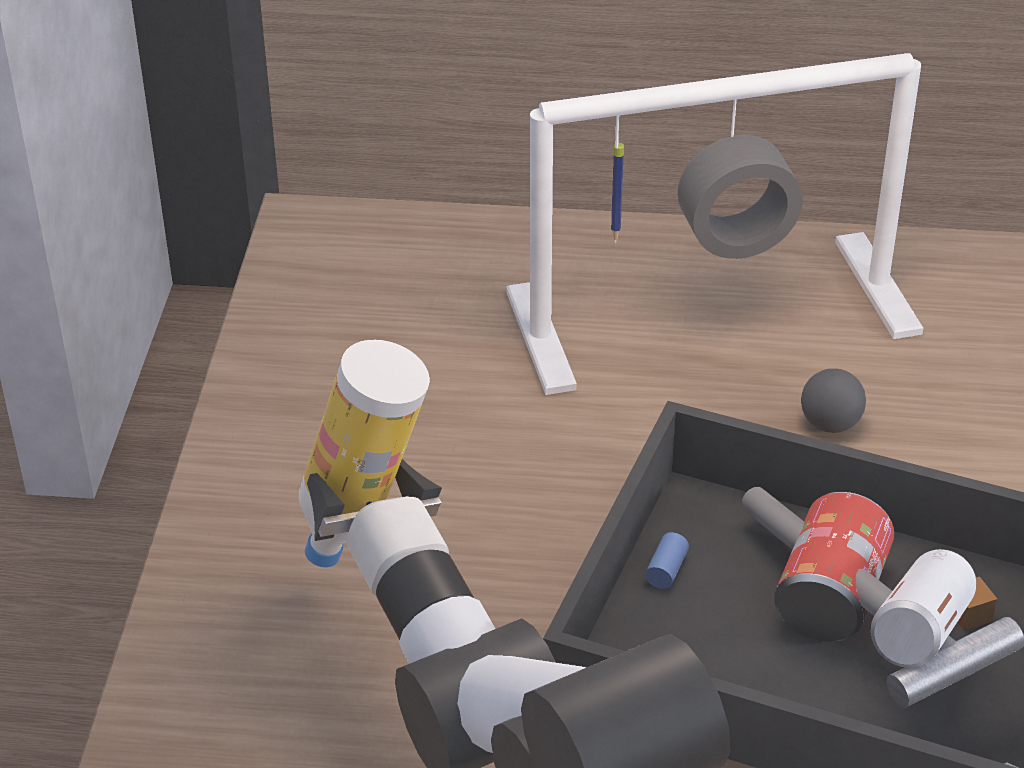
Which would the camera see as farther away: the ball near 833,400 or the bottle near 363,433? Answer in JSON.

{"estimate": "ball"}

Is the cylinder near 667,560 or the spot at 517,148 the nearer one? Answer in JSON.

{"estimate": "cylinder near 667,560"}

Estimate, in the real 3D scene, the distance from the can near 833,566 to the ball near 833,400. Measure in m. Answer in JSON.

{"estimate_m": 0.24}

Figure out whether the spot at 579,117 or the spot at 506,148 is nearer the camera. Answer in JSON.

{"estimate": "spot at 579,117"}

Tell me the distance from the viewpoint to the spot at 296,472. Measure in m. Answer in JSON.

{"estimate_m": 1.80}

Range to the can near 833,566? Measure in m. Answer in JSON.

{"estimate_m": 1.60}

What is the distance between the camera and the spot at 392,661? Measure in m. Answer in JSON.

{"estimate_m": 1.63}

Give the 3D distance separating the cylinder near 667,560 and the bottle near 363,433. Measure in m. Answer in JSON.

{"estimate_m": 0.31}

